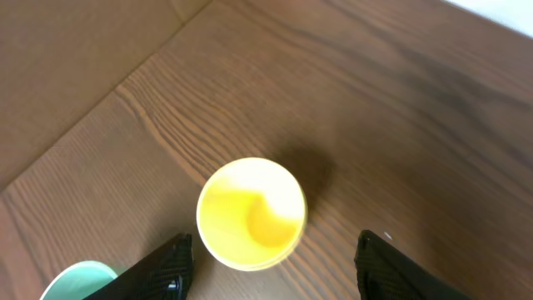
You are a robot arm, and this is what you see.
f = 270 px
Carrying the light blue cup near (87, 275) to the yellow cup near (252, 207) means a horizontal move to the right in the frame.
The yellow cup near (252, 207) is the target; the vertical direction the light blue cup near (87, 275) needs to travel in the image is up.
